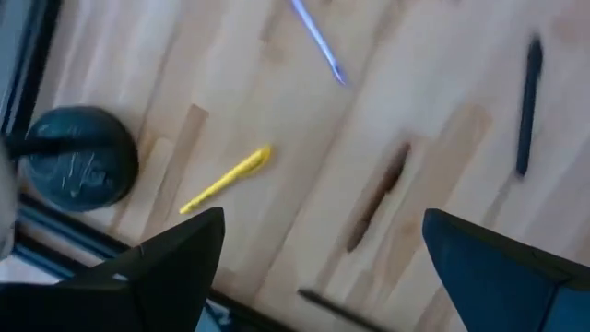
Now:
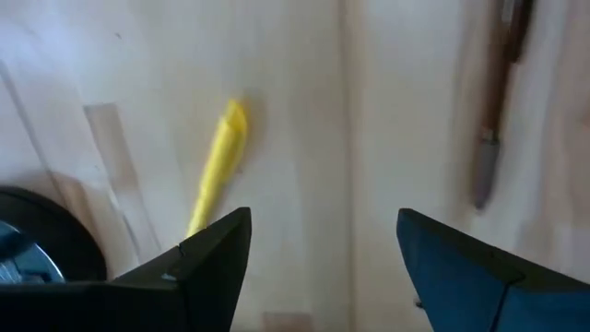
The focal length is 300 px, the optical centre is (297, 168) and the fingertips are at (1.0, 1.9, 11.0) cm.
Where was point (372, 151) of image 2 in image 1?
[316, 201]
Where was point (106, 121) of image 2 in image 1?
[197, 117]
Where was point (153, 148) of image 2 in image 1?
[213, 143]
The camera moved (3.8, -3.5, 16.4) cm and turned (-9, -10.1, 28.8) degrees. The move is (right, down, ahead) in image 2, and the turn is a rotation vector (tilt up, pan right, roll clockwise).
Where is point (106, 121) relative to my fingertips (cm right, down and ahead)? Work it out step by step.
Match in image 1: (197, 117)
Lens distortion: small
With the camera's turn undone = (197, 117) rotated by (9, 10.1, -28.8) degrees = (226, 114)
Disparity in x = 226 − 106 = 120 px
Pixels from centre = 226 − 297 = -71 px
Depth = (focal length × move right − pixels from centre × move ahead) / disparity = (300 × 3.8 − (-71) × 16.4) / 120 = (1140 − (-1164.4)) / 120 = 2304.4 / 120 = 19.2 cm
Right of the camera ≈ -12.4 cm
Down from the camera ≈ -3.1 cm
Offset = (right, down, depth) − fingertips = (-12.4, -3.1, 19.2) − (1.0, 1.9, 11.0) = (-13.4, -5.0, 8.2) cm
Between the fingers? no
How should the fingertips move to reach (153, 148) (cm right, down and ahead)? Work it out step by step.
Match in image 1: (213, 143)
Lens distortion: small
With the camera's turn undone = (213, 143) rotated by (9, 10.1, -28.8) degrees = (252, 128)
Disparity in x = 252 − 153 = 99 px
Pixels from centre = 252 − 297 = -45 px
Depth = (focal length × move right − pixels from centre × move ahead) / disparity = (300 × 3.8 − (-45) × 16.4) / 99 = (1140 − (-738)) / 99 = 1878 / 99 = 19.0 cm
Right of the camera = (x − centre x) × depth / focal length = (153 − 297) × 19.0 / 300 = -9.1 cm
Down from the camera = (y − centre y) × depth / focal length = (148 − 168) × 19.0 / 300 = -1.3 cm
Offset = (right, down, depth) − fingertips = (-9.1, -1.3, 19.0) − (1.0, 1.9, 11.0) = (-10.1, -3.2, 8.0) cm
Between the fingers? no
